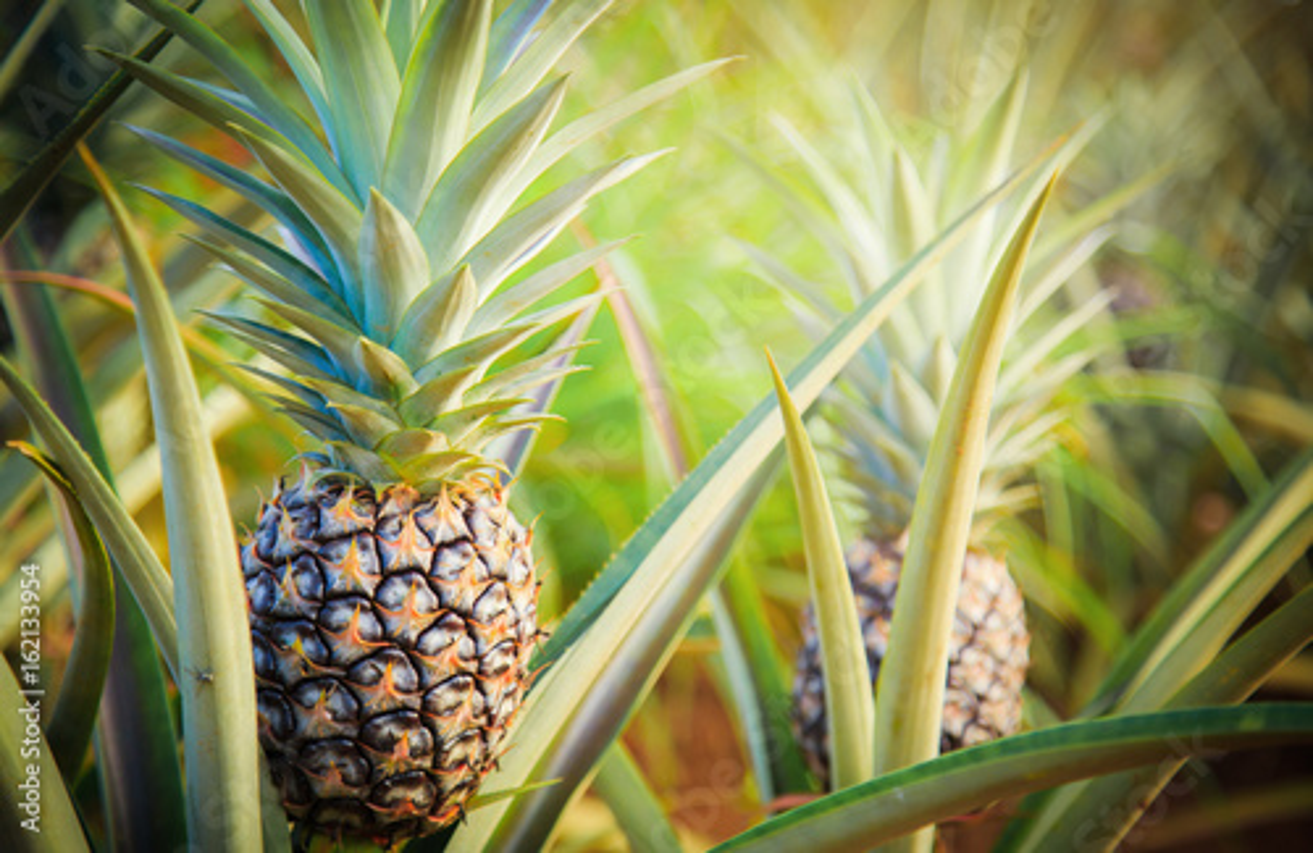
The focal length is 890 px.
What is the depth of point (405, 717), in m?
0.296
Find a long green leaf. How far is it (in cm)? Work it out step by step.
Pixel: (665, 578)
Opposite edges: (466, 846), (1043, 158)
Size in the image = √((1043 − 466)² + (846 − 158)²) = 898 px
True size ≈ 34.6 cm
Distance from the camera = focal length × true size / size in the image = 890 × 34.6 / 898 = 34.3 cm
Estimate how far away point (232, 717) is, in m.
0.265
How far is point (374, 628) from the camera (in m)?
0.295
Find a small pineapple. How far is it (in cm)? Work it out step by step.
Pixel: (917, 387)
Opposite edges: (923, 129), (944, 749)
Size in the image = √((944 − 923)² + (749 − 129)²) = 620 px
True size ≈ 31.2 cm
Distance from the camera = focal length × true size / size in the image = 890 × 31.2 / 620 = 44.8 cm
